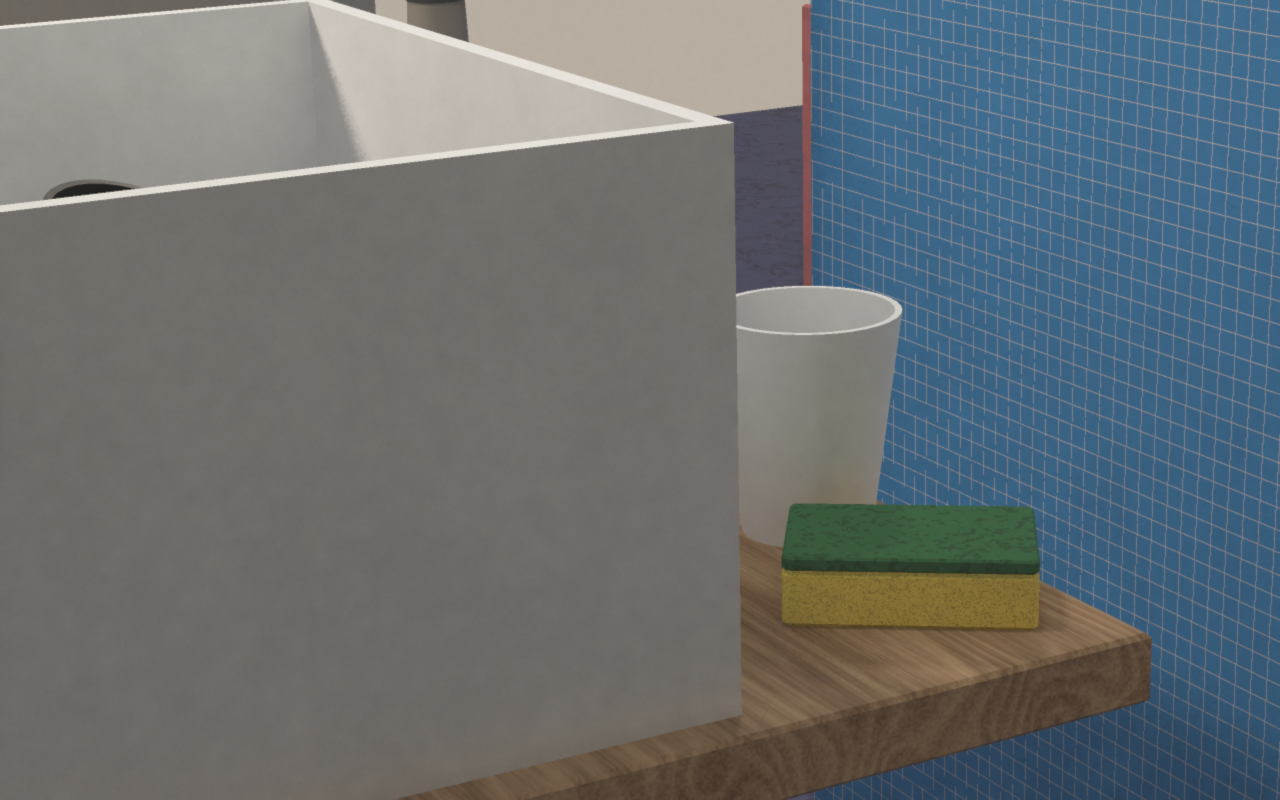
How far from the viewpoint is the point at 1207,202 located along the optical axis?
1.44 meters

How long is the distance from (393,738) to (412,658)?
0.095 ft

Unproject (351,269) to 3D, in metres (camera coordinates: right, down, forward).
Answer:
(-0.092, -0.042, 0.793)

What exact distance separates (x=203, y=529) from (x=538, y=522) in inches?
4.70

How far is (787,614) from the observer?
98.7 centimetres

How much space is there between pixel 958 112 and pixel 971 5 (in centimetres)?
7.3

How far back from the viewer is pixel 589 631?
2.852 ft

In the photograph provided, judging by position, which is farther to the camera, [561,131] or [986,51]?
[986,51]

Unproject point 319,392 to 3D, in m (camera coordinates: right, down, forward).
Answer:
(-0.103, -0.002, 0.799)

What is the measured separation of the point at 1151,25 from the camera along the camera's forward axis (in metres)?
1.46

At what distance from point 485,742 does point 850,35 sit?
0.98 m

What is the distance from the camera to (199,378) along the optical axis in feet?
2.55

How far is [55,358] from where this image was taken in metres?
0.76

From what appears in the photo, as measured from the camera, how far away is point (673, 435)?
34.08 inches

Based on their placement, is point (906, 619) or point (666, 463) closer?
point (666, 463)

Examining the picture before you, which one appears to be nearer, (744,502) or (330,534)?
(330,534)

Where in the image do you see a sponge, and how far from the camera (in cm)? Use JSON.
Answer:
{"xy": [911, 567], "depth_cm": 97.6}

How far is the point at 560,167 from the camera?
81.9 cm
